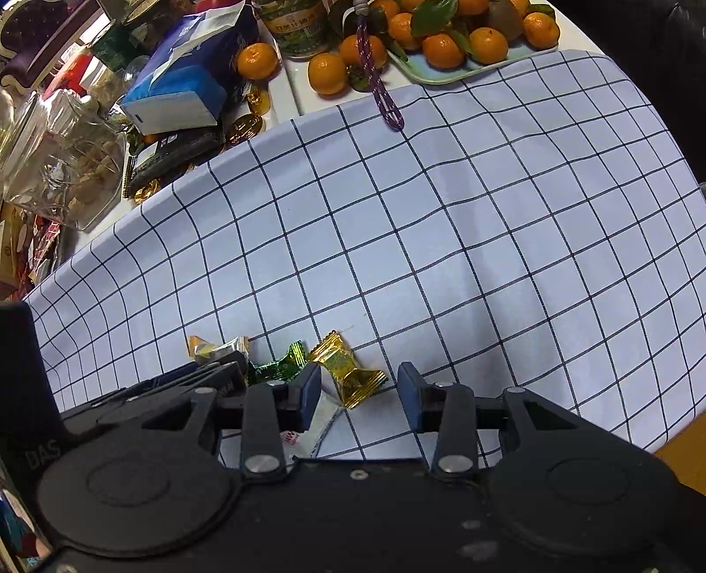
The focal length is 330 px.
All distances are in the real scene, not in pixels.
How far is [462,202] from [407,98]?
11.1 cm

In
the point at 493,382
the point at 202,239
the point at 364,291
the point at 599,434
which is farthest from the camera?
the point at 202,239

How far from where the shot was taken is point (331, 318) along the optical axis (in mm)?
239

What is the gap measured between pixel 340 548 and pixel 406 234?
0.721 feet

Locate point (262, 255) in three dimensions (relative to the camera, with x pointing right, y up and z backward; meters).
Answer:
(-0.080, 0.028, -0.259)

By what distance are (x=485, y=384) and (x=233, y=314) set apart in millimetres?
201

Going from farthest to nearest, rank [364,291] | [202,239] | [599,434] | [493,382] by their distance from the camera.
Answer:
[202,239] > [364,291] > [493,382] > [599,434]

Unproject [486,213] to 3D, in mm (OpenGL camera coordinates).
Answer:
(93, 57, -229)

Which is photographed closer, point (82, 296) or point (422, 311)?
point (422, 311)

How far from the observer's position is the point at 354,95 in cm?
27.3

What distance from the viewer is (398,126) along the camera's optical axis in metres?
0.247

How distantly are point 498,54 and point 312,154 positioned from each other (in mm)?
199

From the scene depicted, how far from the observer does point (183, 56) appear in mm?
220

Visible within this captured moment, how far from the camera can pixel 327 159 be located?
26.2cm

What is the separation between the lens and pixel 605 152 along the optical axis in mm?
215

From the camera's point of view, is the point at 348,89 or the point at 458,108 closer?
the point at 458,108

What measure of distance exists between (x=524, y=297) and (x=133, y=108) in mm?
383

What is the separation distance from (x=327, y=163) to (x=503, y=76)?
0.627ft

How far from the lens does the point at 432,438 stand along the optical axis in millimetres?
210

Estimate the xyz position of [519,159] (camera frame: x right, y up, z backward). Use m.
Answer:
(0.128, 0.106, -0.231)

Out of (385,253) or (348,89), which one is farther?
(348,89)

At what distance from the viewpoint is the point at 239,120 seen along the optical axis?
0.918ft

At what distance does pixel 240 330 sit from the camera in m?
0.252
